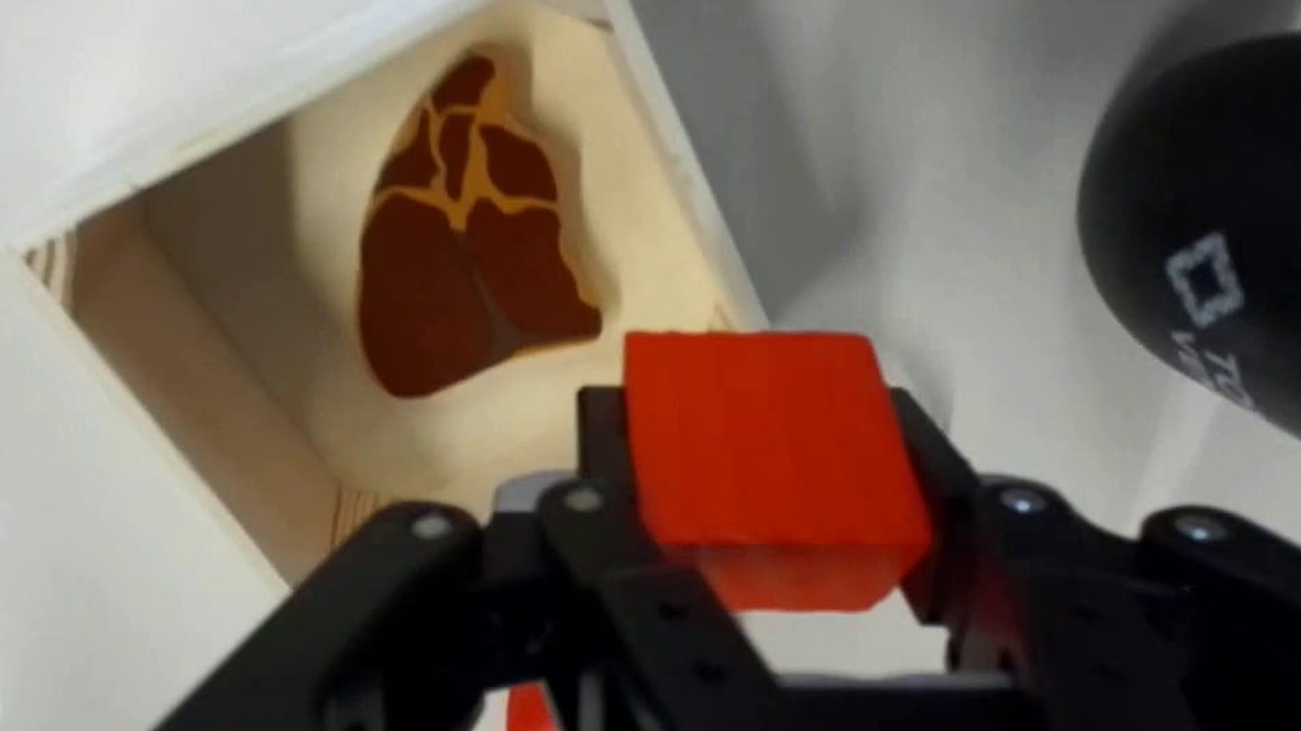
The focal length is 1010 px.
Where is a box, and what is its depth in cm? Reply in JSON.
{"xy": [208, 267], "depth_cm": 26.4}
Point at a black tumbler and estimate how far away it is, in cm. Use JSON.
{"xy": [1254, 185], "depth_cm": 21.9}
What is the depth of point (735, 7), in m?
0.254
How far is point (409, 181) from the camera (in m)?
0.249
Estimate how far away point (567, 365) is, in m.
0.289
